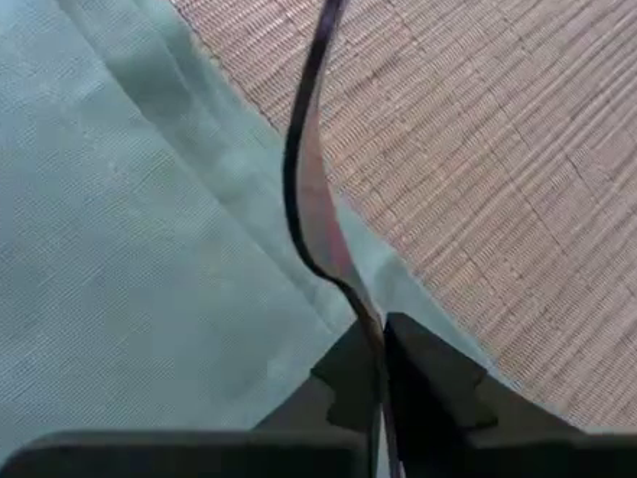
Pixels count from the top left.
Find which of point <483, 350> and point <175, 132> lies farther from the camera.
Point <483, 350>.

Depth check: which is nearer the camera, point <451, 103> or point <393, 351>?
Point <393, 351>.

Is distance camera to point <613, 244> smaller than 4 inches? Return a boolean.
False

What is the distance between point <175, 132> and point <282, 351>, measured point to point? Say it as you would aloud.
Three inches.

Judging from the image, how far is point <542, 175> from point <451, 103>? Say it as you would aloud.
Two inches.

Looking at this photo, what's the depth of point <282, 351>? Say it as you would aloud.
Five inches.

